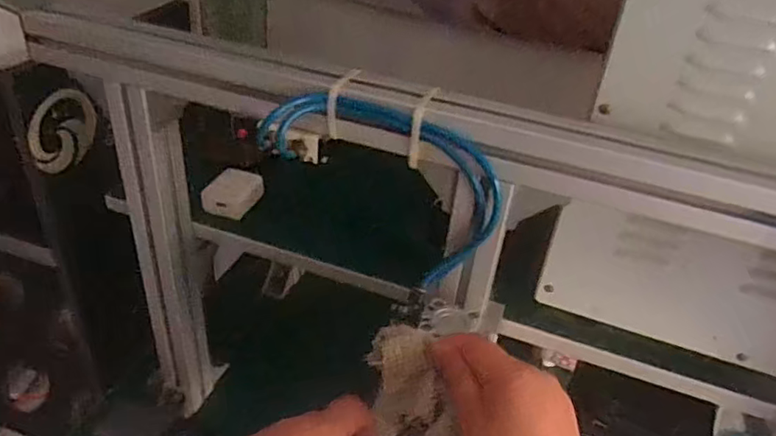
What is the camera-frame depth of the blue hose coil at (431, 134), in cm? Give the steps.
Edges: (289, 99), (471, 257)
Physical span across the line of sight ≈ 17.9 cm
Apparent span = √((471 - 289)² + (257 - 99)²) = 241 px
Focal length ≈ 590 px
Distance from the camera = focal length · physical span / apparent span = 590 · 17.9 / 241 = 43.8 cm
